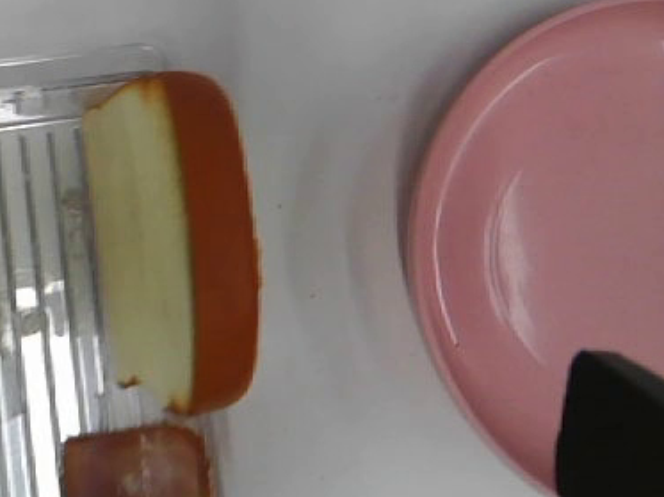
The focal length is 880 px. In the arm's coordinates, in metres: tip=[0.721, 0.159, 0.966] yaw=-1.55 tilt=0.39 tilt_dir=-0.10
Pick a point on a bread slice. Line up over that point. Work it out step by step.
Bread slice: at (177, 246)
Spot straight below the gripper: (174, 318)
Gap right in the image ~ 0.000 m
Gap up in the image ~ 0.019 m
Image right, in the arm's axes = (cos(yaw), sin(yaw)) = (cos(-1.55), sin(-1.55)) = (0.021, -1.000)
Image up, in the arm's axes = (-sin(yaw), cos(yaw)) = (1.000, 0.021)
Move = gap right * image right + gap up * image up = 0.000 * (0.021, -1.000) + 0.019 * (1.000, 0.021) = (0.019, 0.000) m
Target = tip + move = (0.721, 0.159) + (0.019, 0.000) = (0.740, 0.159) m
Distance to move = sqrt(0.019**2 + 0.000**2) = 0.019 m
Already lined up (within 0.02 m)? 0.019 < 0.02, so yes
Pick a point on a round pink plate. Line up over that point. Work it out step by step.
Round pink plate: at (595, 209)
Spot straight below the gripper: (174, 318)
Gap right in the image ~ 0.182 m
Gap up in the image ~ 0.033 m
Image right, in the arm's axes = (cos(yaw), sin(yaw)) = (cos(-1.55), sin(-1.55)) = (0.021, -1.000)
Image up, in the arm's axes = (-sin(yaw), cos(yaw)) = (1.000, 0.021)
Move = gap right * image right + gap up * image up = 0.182 * (0.021, -1.000) + 0.033 * (1.000, 0.021) = (0.037, -0.181) m
Target = tip + move = (0.721, 0.159) + (0.037, -0.181) = (0.758, -0.022) m
Distance to move = sqrt(0.037**2 + (-0.181)**2) = 0.185 m
Already lined up (within 0.02 m)? 0.185 >= 0.02, so no
